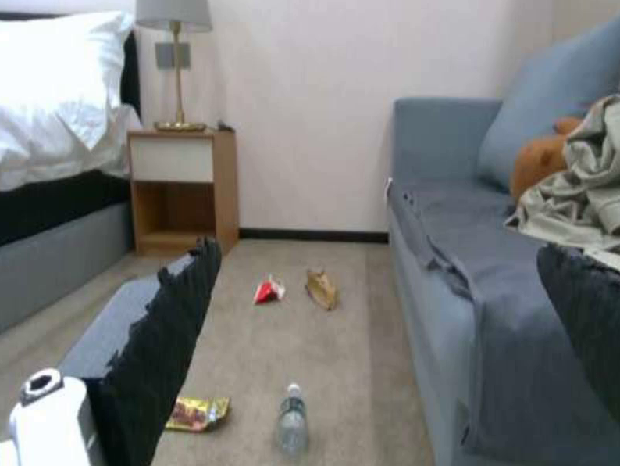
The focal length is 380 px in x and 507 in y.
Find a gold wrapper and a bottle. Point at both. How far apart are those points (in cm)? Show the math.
Gold wrapper: pixel (194, 414), depth ≈ 85.6 cm
Bottle: pixel (292, 434), depth ≈ 76.9 cm
Gap in the image plane ≈ 23.4 cm
Depth gap = 85.6 - 76.9 = 8.7 cm
Distance = √(gap in the image plane² + depth gap²) = √(23.4² + 8.7²) = 25.0 cm
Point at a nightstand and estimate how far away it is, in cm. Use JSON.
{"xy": [183, 172], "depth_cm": 171.8}
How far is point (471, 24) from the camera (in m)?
1.894
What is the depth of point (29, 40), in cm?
172.0
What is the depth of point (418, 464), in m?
0.785
